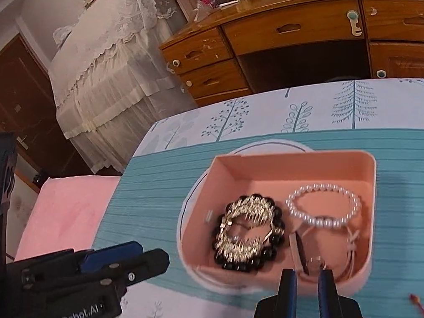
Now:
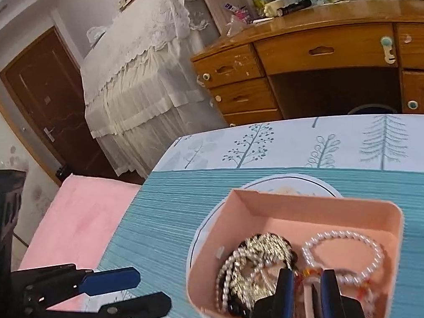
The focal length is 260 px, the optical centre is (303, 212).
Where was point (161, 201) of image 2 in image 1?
[145, 182]
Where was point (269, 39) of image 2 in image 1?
[236, 20]
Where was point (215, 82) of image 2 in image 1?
[185, 67]
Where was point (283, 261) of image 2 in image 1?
[267, 220]
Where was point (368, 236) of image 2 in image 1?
[346, 187]
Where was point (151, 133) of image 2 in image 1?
[124, 126]
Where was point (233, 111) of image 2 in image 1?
[204, 94]
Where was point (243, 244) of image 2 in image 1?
[229, 208]
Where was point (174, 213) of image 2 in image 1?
[159, 190]
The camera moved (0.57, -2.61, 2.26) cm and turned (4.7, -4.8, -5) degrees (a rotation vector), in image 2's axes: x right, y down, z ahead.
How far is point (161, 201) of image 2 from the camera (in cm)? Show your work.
In image 1: (145, 182)
Lens distortion: too large to triangulate
Depth by eye ~ 45.0 cm
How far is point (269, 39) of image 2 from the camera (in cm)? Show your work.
In image 1: (236, 20)
Lens distortion: too large to triangulate
Depth by eye ~ 90.7 cm
